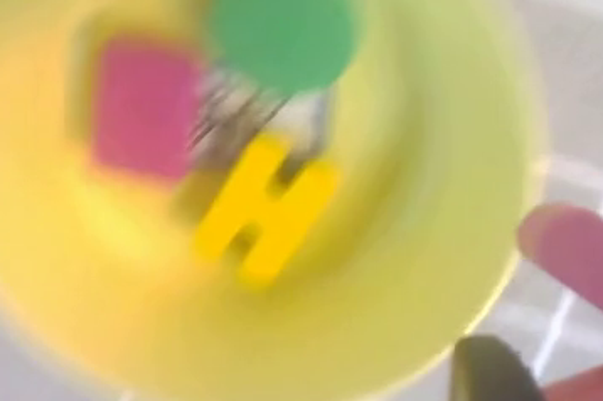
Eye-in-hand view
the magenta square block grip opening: 24 mm
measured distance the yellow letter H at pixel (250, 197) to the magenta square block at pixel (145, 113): 31 mm
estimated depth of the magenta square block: 235 mm
